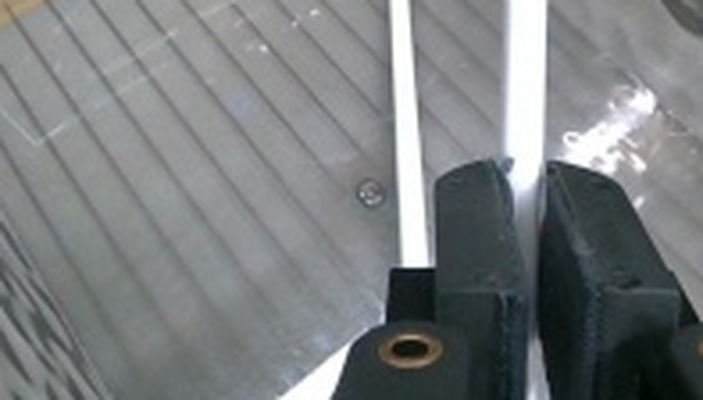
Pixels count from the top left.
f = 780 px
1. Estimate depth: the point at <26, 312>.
16.9 cm
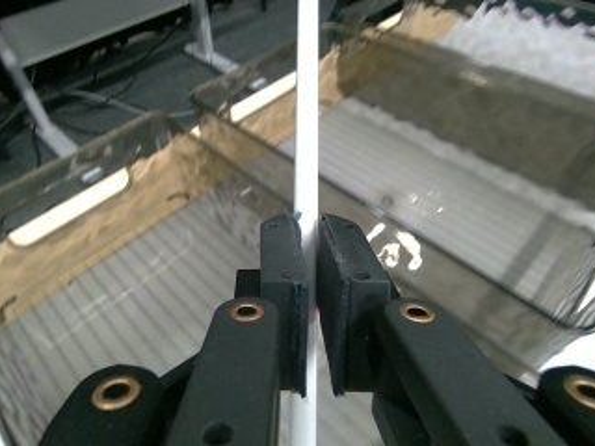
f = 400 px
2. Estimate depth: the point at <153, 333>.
24.2 cm
